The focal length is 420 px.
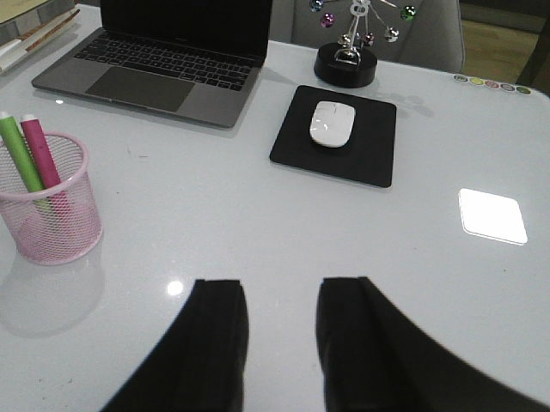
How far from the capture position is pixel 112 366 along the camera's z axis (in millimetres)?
355

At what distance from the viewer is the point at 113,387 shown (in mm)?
343

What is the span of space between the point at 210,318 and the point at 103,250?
37.8 centimetres

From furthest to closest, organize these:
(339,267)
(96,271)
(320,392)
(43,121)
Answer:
(43,121) → (339,267) → (96,271) → (320,392)

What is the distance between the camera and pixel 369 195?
0.534 m

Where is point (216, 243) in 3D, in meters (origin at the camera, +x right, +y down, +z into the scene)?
(-0.061, 0.051, 0.456)

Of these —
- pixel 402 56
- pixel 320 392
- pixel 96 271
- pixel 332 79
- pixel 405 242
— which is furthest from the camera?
pixel 402 56

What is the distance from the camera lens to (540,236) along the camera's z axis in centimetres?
51.2

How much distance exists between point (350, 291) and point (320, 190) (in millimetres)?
425

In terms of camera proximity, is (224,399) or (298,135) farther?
(298,135)

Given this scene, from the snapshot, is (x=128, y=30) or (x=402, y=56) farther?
(x=402, y=56)

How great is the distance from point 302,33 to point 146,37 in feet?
1.227

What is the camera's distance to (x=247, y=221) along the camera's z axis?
1.581ft

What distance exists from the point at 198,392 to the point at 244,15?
71.9cm

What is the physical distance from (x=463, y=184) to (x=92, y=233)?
0.460 metres

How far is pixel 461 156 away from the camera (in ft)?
2.006

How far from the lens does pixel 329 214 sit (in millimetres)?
504

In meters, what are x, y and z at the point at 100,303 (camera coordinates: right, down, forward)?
(-0.158, 0.099, 0.394)

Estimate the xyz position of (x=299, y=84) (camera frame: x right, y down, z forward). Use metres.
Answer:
(0.045, -0.188, 0.711)

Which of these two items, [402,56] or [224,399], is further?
[402,56]

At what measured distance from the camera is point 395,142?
620mm

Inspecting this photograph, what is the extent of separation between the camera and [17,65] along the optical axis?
664mm

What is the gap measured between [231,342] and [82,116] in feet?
1.906
